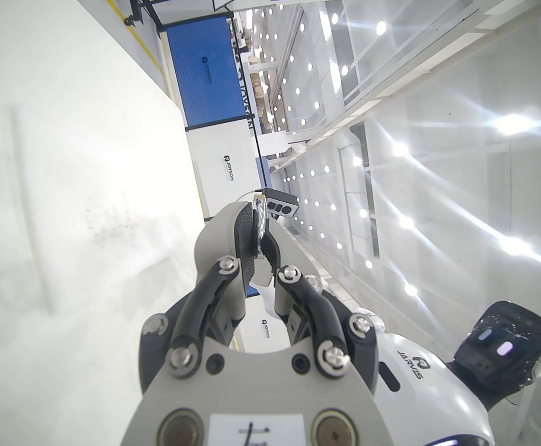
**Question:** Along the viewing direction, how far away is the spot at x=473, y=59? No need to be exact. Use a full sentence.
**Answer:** The camera is separated from the spot at x=473, y=59 by 2.8 meters.

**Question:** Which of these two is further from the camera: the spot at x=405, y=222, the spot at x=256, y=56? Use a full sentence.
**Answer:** Looking at the spot at x=405, y=222 and the spot at x=256, y=56, the one further back is the spot at x=256, y=56.

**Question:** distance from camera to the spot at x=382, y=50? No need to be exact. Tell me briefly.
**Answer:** The spot at x=382, y=50 is at a depth of 3.7 meters.

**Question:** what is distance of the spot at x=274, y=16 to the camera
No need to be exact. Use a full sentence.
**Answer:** The distance between the lens and the spot at x=274, y=16 is 4.7 meters.

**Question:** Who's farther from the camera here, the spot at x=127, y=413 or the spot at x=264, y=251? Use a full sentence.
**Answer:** Of the spot at x=127, y=413 and the spot at x=264, y=251, the more distant from the viewpoint is the spot at x=127, y=413.

